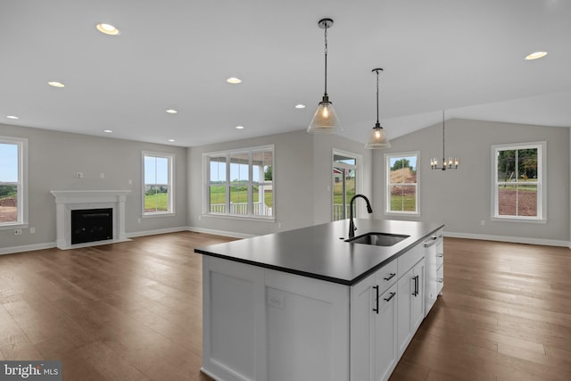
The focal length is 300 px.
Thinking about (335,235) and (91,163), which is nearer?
(335,235)

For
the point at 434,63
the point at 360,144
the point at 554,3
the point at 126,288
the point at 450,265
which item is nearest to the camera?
the point at 554,3

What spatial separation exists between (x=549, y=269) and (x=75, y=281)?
6959 mm

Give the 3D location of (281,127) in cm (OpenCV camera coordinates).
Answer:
(-8, -129, 608)

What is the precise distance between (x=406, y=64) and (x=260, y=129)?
3.75 meters

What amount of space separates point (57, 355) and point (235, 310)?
159 cm

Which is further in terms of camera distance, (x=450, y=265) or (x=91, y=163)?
(x=91, y=163)

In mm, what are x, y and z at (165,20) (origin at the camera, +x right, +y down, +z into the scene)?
(-895, -1264, 2221)

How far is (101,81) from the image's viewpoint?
3.50 meters

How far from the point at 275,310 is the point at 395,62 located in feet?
8.57

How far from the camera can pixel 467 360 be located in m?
2.23

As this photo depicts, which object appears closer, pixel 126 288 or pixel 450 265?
pixel 126 288

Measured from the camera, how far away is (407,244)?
221cm

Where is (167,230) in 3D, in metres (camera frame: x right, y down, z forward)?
(-3.33, 1.13, 8.38)

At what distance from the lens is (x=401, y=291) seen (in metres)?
2.12

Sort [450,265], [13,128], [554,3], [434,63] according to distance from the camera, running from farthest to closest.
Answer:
[13,128] > [450,265] > [434,63] > [554,3]

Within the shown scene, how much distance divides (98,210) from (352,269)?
7.09 m

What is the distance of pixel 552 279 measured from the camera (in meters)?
4.11

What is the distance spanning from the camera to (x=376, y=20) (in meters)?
2.21

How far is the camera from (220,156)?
8141 mm

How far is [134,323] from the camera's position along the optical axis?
2.80 meters

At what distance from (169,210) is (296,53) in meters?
6.97

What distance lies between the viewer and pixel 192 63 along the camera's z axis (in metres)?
3.01
